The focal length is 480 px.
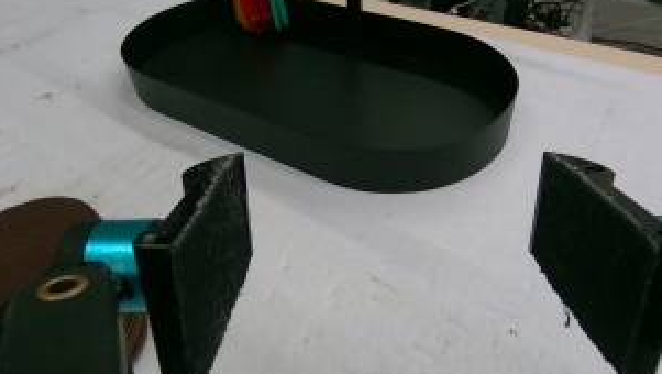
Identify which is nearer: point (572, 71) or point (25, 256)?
point (25, 256)

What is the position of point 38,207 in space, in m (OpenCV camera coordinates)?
(-0.141, 0.010, 0.236)

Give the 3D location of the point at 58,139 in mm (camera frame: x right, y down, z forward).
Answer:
(-181, -31, 328)

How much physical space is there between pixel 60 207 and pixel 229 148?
0.339 ft

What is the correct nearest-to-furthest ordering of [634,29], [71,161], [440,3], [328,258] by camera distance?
[328,258] < [71,161] < [440,3] < [634,29]

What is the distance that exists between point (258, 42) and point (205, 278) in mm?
363

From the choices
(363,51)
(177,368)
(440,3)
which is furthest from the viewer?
(440,3)

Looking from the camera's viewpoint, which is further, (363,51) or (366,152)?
(363,51)

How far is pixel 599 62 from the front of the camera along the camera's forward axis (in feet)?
1.176

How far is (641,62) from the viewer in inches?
14.56

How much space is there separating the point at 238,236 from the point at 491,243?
0.536 feet

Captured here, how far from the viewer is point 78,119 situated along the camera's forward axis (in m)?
0.346

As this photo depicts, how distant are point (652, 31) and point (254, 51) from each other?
1.928m

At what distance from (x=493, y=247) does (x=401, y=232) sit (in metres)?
0.046

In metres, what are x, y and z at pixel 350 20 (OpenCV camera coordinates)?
(0.016, -0.127, 0.373)

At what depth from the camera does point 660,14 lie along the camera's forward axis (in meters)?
1.880

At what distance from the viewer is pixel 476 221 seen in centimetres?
24.2

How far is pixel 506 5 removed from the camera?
1606mm

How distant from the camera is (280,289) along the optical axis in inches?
8.64

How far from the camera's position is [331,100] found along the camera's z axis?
0.341 meters

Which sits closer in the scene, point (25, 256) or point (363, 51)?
point (25, 256)

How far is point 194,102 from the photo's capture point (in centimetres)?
30.7

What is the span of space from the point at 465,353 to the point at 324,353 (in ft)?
0.187
